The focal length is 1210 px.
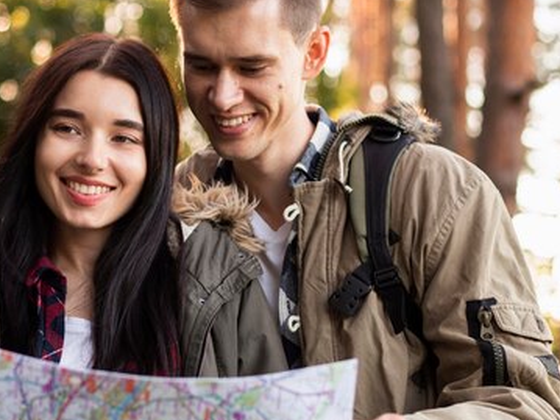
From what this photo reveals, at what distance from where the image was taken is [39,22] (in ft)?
42.6

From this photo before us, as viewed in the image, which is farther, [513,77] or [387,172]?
[513,77]

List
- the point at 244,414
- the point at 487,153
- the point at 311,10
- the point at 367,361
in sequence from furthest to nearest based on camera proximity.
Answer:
the point at 487,153
the point at 311,10
the point at 367,361
the point at 244,414

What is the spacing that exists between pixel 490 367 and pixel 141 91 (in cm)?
104

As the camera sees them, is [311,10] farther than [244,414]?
Yes

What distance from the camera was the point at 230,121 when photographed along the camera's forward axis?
3.04 metres

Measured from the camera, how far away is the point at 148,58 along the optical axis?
2.96 meters

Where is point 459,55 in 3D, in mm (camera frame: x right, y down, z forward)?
(2509, -2164, 17227)

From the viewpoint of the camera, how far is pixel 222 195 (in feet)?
9.87

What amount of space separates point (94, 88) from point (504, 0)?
211 inches

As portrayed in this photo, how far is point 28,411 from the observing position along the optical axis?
2248mm

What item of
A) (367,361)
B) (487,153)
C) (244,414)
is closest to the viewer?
(244,414)

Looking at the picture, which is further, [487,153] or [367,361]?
[487,153]

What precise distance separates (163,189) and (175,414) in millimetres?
826

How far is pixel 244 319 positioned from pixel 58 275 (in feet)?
1.59

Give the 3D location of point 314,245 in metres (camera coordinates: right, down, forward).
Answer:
(0.08, 0.08, 2.79)

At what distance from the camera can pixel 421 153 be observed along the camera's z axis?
9.18 feet

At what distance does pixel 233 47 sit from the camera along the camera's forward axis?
9.81 feet

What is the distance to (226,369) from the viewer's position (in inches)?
105

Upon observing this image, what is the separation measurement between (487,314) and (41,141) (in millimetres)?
1109

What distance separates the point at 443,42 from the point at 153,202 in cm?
566

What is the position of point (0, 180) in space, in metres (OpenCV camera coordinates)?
(-0.69, -0.07, 2.96)

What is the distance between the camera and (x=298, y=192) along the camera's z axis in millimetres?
2874
